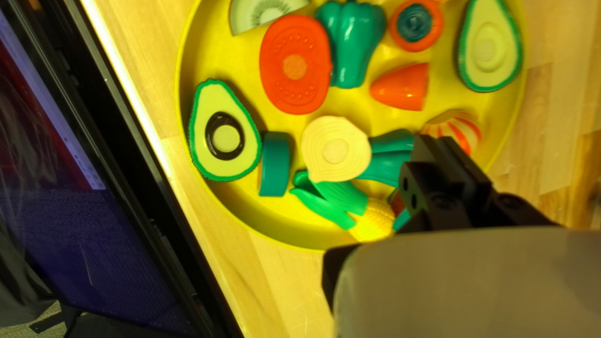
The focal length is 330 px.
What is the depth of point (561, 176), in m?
0.328
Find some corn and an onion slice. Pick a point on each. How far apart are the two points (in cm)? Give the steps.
Corn: pixel (374, 220), depth: about 10.3 cm
Onion slice: pixel (335, 150), depth: about 23.9 cm
Difference in the image plane: about 2.9 cm
Depth difference = 23.9 - 10.3 = 13.6 cm
Total distance = sqrt(difference in the image plane^2 + depth difference^2) = sqrt(2.9^2 + 13.6^2) = 13.9 cm
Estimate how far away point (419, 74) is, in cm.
22.3
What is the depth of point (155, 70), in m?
0.221
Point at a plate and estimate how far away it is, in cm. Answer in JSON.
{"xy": [294, 241], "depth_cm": 27.4}
